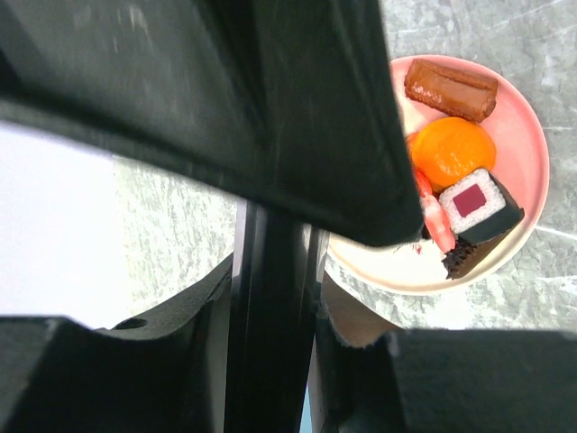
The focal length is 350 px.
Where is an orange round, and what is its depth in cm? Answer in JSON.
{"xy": [452, 146], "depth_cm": 26.7}
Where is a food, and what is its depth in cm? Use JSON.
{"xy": [462, 94], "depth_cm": 28.0}
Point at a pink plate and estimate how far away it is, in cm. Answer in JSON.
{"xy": [409, 270], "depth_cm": 32.2}
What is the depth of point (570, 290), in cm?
26.7
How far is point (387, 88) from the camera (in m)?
0.060
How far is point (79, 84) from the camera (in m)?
0.055
